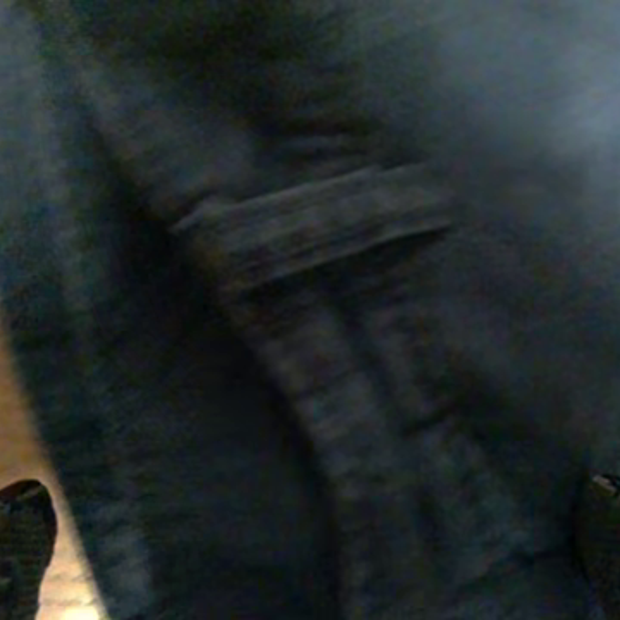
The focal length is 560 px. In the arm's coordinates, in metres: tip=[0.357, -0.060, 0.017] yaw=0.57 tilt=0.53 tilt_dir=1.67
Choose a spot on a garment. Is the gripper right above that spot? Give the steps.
Garment: pixel (345, 355)
Where the gripper would land: (284, 471)
Gap right in the image ~ 0.013 m
Gap up in the image ~ 0.024 m
Image right, in the arm's axes = (cos(yaw), sin(yaw)) = (cos(0.57), sin(0.57)) = (0.842, 0.540)
Image up, in the arm's axes = (-sin(yaw), cos(yaw)) = (-0.540, 0.842)
Move = gap right * image right + gap up * image up = 0.013 * (0.842, 0.540) + 0.024 * (-0.540, 0.842) = (-0.002, 0.027) m
Target = tip + move = (0.357, -0.060) + (-0.002, 0.027) = (0.355, -0.033) m
Distance to move = sqrt((-0.002)**2 + 0.027**2) = 0.027 m
Lined up (within 0.02 m)? 0.027 >= 0.02, so no
